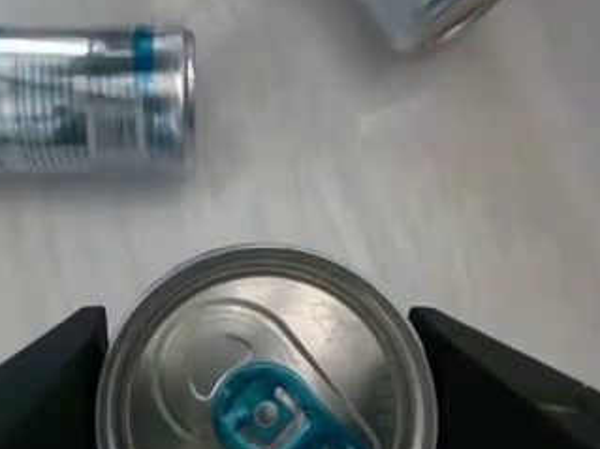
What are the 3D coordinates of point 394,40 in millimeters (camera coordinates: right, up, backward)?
(37, 75, -259)

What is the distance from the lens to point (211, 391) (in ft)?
0.31

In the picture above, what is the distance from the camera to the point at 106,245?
23.7cm

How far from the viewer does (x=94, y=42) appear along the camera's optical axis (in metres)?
0.20

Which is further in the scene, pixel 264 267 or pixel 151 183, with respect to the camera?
pixel 151 183

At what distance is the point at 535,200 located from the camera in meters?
0.28

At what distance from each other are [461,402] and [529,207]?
20.2 centimetres

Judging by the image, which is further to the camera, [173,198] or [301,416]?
[173,198]

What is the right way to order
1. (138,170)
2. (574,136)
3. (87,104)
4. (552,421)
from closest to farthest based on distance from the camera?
(552,421) < (87,104) < (138,170) < (574,136)

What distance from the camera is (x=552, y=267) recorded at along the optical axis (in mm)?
270

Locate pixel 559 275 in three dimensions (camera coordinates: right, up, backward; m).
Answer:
(0.105, -0.021, -0.269)

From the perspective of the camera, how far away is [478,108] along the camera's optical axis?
28.2 centimetres

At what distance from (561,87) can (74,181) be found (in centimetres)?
21.7

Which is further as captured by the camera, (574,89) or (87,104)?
(574,89)

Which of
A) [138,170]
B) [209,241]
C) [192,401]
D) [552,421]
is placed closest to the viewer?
[552,421]

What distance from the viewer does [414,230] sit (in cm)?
26.3

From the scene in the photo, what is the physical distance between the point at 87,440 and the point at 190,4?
0.23 m

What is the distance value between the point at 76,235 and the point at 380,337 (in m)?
0.17

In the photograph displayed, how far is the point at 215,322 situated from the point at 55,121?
5.19 inches

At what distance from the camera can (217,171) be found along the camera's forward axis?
253 millimetres

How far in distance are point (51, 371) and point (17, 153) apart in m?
0.15

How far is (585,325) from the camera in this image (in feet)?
0.87

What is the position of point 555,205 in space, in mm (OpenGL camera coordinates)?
(106, 8, -277)
